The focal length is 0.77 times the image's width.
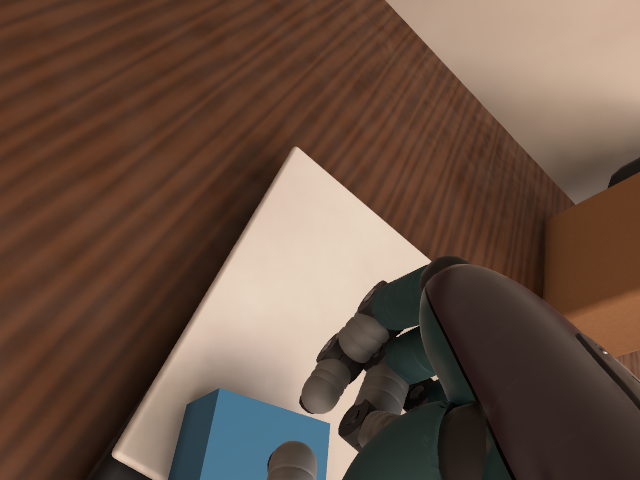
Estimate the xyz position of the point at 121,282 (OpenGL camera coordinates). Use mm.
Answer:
(-127, -27, -319)

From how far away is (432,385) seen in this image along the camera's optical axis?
175 mm

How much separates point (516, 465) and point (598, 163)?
46.70 inches

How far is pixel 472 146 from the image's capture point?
73.1cm

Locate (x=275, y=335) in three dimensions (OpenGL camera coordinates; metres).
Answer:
(-0.030, -0.064, -0.332)

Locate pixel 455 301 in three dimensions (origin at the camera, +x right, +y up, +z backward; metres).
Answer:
(0.032, -0.015, -0.118)

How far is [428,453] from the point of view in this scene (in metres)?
0.091

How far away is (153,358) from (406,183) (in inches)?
14.32

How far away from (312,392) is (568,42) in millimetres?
1021

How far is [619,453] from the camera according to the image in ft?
0.239

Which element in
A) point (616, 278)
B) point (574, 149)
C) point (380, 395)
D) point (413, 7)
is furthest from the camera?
point (574, 149)

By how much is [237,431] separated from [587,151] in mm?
1084

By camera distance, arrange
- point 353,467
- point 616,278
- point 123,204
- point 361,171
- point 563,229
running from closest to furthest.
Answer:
point 353,467 < point 123,204 < point 361,171 < point 616,278 < point 563,229

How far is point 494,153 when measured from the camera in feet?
2.521

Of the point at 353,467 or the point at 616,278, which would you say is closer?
the point at 353,467

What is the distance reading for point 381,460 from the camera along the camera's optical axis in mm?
97

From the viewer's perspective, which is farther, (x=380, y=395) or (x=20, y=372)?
(x=20, y=372)

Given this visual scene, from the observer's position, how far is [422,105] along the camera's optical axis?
691 mm

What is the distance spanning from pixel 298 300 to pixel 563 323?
0.847 feet

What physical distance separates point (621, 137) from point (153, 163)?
1.020m

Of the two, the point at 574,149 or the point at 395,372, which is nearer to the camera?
the point at 395,372

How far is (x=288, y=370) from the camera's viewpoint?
326mm

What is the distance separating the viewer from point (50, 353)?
27.6 cm
